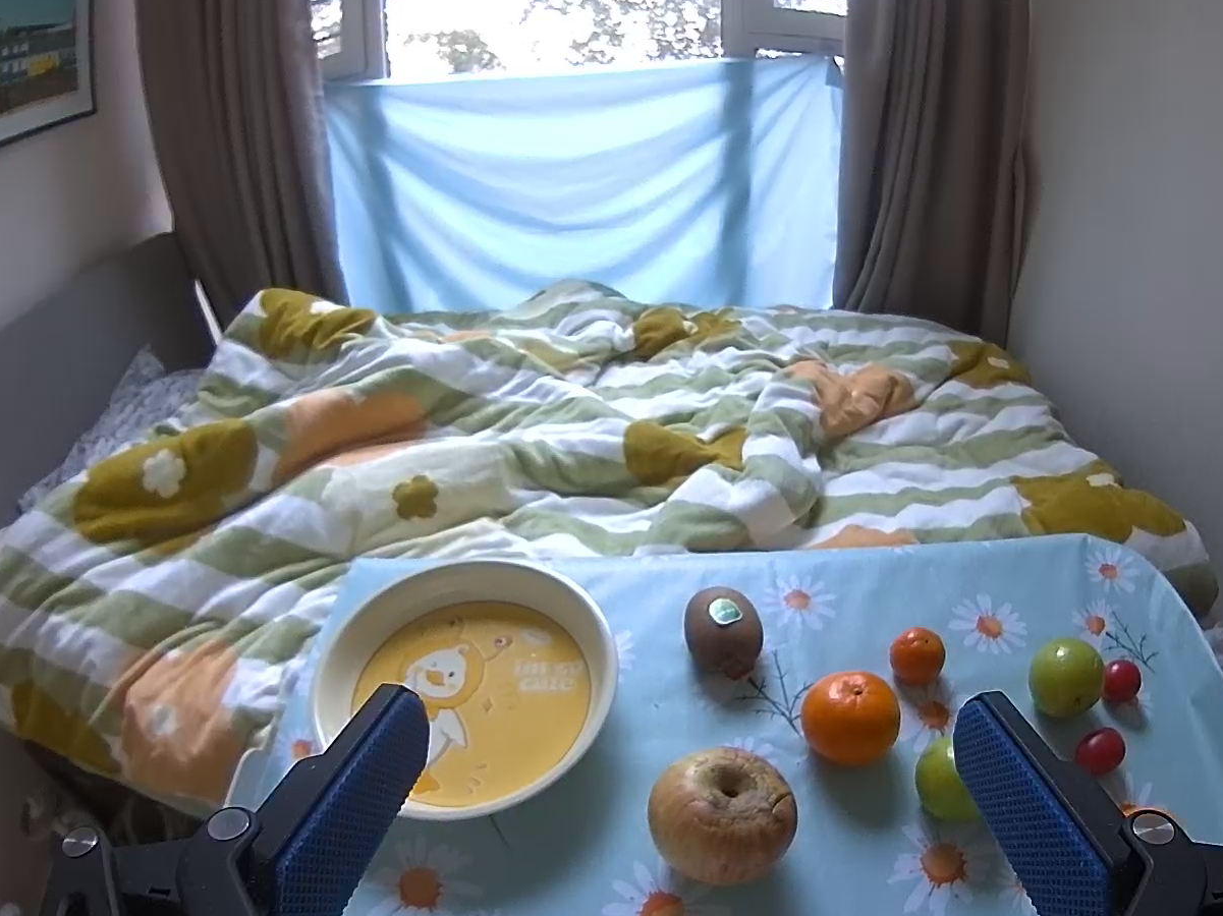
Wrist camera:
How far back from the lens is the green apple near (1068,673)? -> Approximately 332 millimeters.
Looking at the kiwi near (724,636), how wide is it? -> Approximately 50 millimeters.
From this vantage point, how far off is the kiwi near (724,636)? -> Approximately 379 millimeters.
